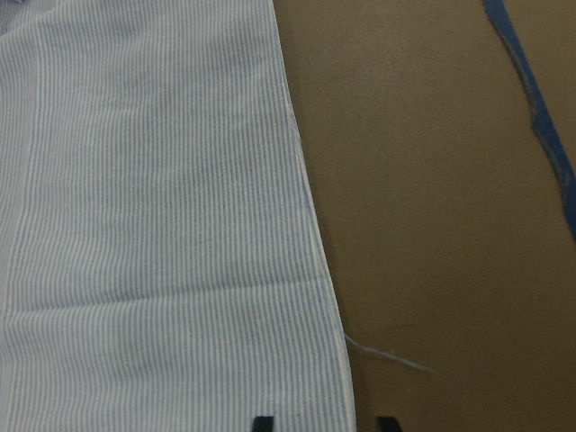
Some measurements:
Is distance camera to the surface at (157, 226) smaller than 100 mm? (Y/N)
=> N.
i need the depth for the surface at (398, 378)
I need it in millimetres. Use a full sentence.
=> The camera's distance to the surface at (398, 378) comes out to 168 mm.
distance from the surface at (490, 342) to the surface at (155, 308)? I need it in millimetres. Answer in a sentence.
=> The Euclidean distance from the surface at (490, 342) to the surface at (155, 308) measures 146 mm.
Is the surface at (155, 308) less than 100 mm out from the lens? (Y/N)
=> N.
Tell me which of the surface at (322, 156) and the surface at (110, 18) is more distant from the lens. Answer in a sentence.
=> Ranking the surface at (322, 156) and the surface at (110, 18) by depth, the farther comes out as the surface at (110, 18).
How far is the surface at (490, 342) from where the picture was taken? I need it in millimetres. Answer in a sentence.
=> From the lens, the surface at (490, 342) is about 166 mm away.
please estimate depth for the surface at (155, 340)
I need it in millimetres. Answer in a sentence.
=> The camera is separated from the surface at (155, 340) by 190 mm.
